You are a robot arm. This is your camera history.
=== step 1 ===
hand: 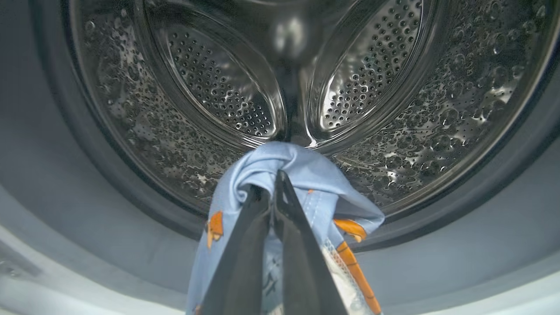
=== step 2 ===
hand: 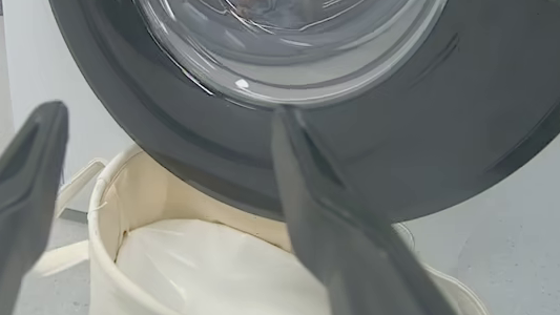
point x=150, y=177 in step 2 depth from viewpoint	60.6 centimetres.
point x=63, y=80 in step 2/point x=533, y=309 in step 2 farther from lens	Point x=533, y=309 in step 2.
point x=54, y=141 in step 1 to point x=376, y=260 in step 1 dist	25.4 centimetres.
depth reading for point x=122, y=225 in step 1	16.1 centimetres.
